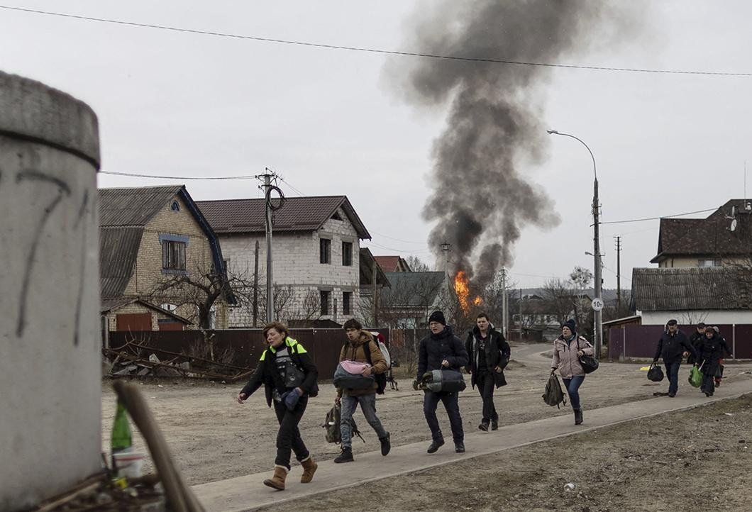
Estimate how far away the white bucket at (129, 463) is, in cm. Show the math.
Opposite edges: (112, 457), (143, 457)
True size ~ 13.5 cm
Size in pixels = 143 - 112 = 31 px
Focal length ~ 990 px
Depth = focal length * true size / size in pixels = 990 * 13.5 / 31 = 431.1 cm
